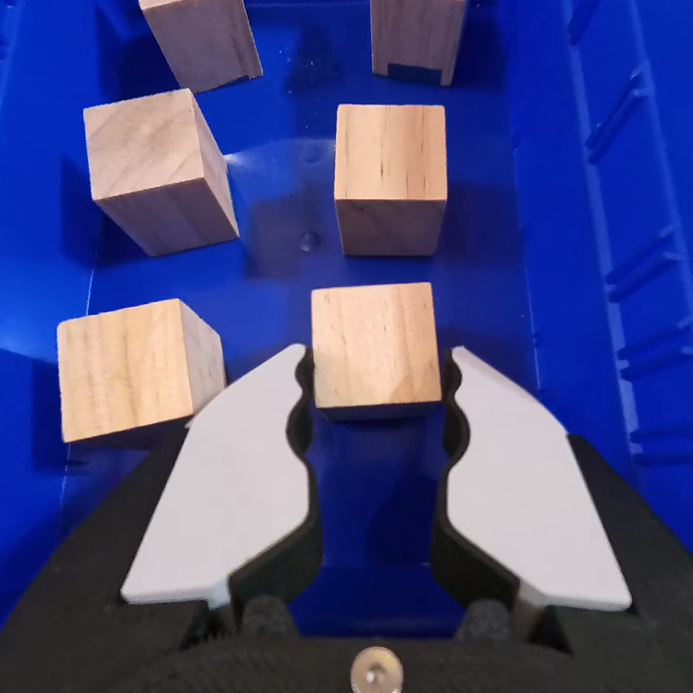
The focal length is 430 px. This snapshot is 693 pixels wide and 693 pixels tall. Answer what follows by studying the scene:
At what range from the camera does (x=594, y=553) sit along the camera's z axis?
0.06m

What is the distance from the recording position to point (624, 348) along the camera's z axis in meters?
0.11

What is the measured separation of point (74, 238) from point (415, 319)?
0.14m

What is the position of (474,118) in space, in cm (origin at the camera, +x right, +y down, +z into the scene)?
(6.1, -10.4, 20.4)

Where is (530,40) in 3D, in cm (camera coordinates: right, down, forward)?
(7.7, -12.5, 18.2)

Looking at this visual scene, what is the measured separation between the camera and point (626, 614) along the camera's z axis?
5.6 cm

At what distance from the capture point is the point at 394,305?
0.14m

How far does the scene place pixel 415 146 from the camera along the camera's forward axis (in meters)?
0.15

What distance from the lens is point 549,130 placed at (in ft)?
0.53

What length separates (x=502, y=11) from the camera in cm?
21.4

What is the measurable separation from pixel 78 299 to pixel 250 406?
12.4 centimetres

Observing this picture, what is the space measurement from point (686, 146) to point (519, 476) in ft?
0.29

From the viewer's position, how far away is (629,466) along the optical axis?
110mm

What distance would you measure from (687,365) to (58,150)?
22.3 centimetres
